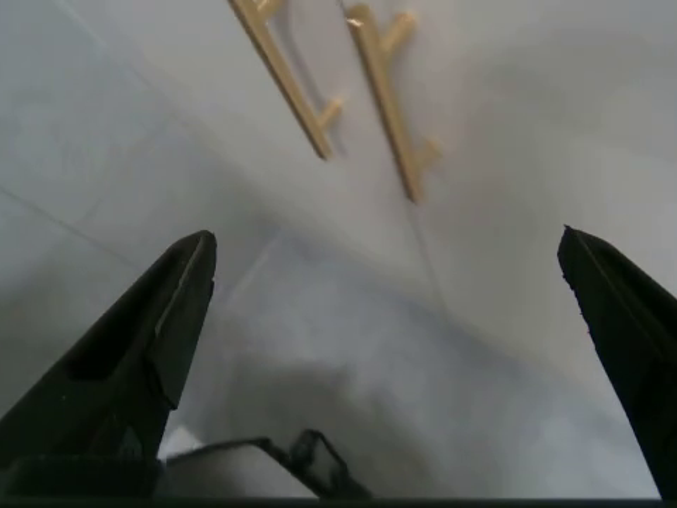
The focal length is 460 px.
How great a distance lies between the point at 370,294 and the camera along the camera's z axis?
90.9 centimetres

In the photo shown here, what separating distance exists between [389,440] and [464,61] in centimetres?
70.6

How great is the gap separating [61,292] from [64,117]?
26.2 cm

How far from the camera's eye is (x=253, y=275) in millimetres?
1004

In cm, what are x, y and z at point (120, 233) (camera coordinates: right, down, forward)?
(-33.7, -3.2, 73.0)

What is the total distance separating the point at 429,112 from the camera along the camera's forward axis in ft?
0.938

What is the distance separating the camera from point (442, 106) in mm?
274

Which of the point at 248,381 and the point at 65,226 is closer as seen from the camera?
the point at 65,226

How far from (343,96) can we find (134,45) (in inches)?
12.14

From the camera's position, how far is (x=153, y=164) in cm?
71.5

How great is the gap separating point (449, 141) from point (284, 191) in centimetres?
39.3

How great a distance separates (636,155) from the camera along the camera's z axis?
0.217m

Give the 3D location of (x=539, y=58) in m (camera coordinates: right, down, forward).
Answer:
(0.089, -0.087, 0.200)

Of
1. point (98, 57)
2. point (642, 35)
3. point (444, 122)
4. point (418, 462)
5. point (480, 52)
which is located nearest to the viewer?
point (642, 35)

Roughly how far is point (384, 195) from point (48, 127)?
1.434 ft

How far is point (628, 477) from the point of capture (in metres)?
0.672

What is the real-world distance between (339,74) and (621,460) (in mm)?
717

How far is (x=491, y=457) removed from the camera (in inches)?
29.07

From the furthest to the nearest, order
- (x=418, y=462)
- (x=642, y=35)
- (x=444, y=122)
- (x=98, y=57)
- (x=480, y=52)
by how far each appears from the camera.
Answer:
(x=418, y=462) → (x=98, y=57) → (x=444, y=122) → (x=480, y=52) → (x=642, y=35)

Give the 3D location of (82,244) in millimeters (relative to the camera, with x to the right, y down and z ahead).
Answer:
(-374, -13, 689)

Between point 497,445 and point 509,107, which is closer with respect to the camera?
point 509,107

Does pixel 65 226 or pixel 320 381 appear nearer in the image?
pixel 65 226

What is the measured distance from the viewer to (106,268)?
29.06 inches
